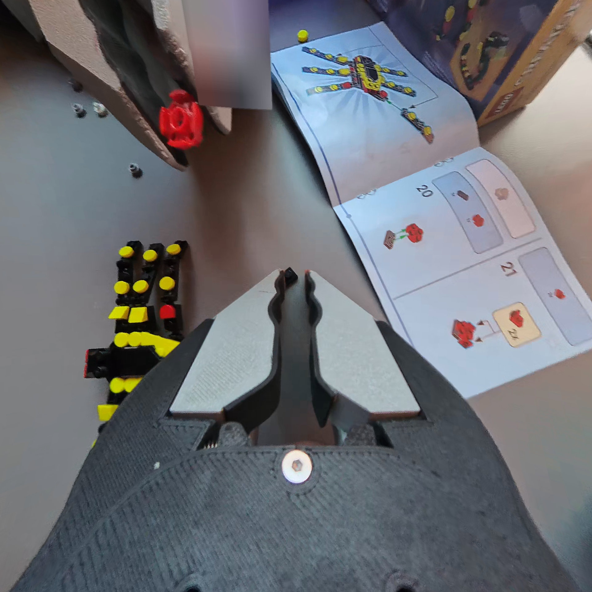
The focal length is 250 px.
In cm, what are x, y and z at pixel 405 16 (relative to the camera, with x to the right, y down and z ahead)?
(7.5, -19.2, 17.1)

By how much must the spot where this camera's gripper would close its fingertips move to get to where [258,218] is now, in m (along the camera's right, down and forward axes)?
(-0.025, -0.039, 0.016)

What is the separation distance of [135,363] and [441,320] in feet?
0.56

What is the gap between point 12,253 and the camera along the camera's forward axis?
181 millimetres

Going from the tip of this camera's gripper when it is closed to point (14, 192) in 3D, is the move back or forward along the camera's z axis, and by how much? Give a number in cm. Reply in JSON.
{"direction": "forward", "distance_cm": 4.1}

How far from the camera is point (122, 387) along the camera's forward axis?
134 mm

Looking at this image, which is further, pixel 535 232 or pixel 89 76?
pixel 535 232

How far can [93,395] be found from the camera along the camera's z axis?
153mm

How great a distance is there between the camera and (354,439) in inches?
2.27

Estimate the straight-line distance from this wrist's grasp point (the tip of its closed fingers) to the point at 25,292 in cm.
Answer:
18.9

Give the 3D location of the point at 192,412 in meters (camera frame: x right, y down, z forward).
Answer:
(-0.027, 0.030, 0.064)

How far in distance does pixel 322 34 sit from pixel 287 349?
24.6 centimetres

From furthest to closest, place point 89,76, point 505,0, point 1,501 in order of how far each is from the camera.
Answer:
1. point 1,501
2. point 505,0
3. point 89,76

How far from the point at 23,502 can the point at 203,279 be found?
0.536 ft

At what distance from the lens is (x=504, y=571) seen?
3.8cm

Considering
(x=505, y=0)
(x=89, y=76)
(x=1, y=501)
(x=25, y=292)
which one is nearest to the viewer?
(x=89, y=76)

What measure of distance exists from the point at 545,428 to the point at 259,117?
10.24 inches

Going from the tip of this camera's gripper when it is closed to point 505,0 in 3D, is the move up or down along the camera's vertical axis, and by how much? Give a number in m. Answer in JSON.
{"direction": "up", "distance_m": 0.126}

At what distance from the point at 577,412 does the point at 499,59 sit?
0.19 meters

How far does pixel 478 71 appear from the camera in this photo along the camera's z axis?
5.64 inches

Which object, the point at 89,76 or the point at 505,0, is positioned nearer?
the point at 89,76

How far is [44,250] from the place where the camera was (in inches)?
7.06

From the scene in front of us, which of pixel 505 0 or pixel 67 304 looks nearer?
pixel 505 0

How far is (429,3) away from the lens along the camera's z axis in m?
0.15

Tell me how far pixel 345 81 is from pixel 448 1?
6.3 cm

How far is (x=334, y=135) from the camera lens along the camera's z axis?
159 mm

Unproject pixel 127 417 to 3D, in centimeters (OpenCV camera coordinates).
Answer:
(-4.2, 3.0, 6.2)
